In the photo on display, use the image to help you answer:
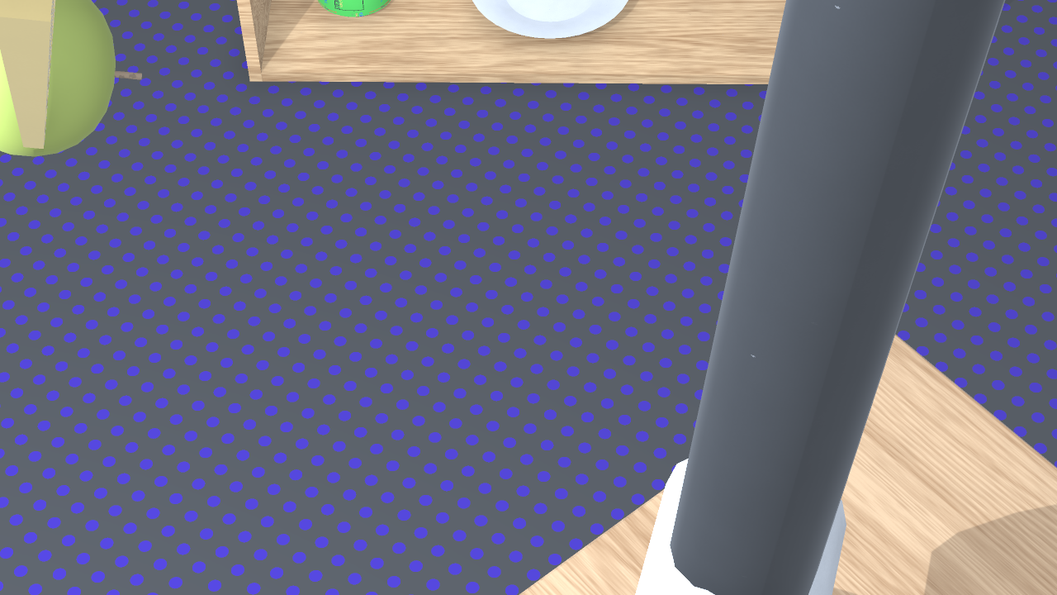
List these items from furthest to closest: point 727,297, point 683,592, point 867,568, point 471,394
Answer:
point 471,394 → point 867,568 → point 683,592 → point 727,297

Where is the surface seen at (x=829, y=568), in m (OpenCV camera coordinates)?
(0.134, 0.120, 0.905)

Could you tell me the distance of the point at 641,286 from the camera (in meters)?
1.96

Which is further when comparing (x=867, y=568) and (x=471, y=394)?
(x=471, y=394)

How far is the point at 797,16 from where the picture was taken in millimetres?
624

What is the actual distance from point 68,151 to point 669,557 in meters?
1.32

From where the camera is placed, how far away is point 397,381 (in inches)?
74.36

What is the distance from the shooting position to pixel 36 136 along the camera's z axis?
0.73 meters

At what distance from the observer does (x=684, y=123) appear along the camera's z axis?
209.2cm

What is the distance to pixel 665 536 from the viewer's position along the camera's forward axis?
35.68 inches

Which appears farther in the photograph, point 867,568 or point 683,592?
point 867,568

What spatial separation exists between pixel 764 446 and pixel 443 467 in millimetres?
1072

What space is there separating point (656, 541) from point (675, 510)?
1.6 centimetres

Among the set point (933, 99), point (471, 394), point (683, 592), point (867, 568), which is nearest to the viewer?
point (933, 99)

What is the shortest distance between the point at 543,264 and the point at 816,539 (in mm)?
1150

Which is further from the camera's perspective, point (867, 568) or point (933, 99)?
point (867, 568)

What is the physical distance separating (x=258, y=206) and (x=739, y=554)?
125.9 centimetres

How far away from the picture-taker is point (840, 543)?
3.037ft

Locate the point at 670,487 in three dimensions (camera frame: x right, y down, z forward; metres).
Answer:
(0.065, 0.087, 0.928)

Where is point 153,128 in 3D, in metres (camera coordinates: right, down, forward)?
(-0.386, -0.174, 2.096)

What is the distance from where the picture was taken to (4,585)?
175.5 centimetres

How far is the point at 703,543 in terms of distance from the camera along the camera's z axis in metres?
0.85

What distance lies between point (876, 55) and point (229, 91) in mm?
1583
